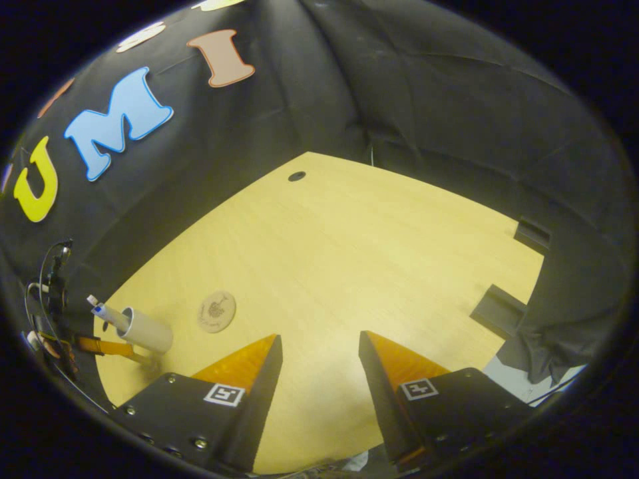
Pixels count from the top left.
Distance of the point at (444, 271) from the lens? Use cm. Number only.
22.0
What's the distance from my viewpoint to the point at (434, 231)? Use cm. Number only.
26.7
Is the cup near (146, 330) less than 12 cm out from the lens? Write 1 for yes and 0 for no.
0
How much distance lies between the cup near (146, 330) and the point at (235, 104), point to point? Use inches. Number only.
26.5
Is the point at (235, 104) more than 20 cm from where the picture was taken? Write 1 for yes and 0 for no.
1
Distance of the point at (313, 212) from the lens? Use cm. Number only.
39.6
